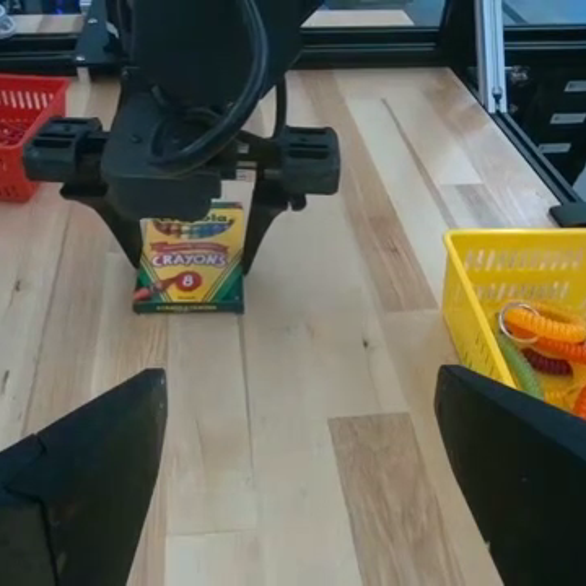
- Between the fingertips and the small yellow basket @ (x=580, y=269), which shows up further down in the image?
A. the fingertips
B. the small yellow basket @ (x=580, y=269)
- A. the fingertips
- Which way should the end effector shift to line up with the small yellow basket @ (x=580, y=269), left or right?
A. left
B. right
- B. right
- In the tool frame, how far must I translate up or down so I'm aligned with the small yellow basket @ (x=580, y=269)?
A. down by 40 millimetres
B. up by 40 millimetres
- A. down by 40 millimetres
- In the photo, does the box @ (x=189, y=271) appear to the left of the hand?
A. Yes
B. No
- A. Yes
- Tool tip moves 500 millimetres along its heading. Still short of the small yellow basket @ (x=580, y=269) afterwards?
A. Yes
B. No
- B. No
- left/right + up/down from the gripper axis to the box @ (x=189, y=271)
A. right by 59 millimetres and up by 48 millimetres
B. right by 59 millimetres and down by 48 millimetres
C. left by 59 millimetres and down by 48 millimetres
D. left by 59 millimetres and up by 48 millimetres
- C. left by 59 millimetres and down by 48 millimetres
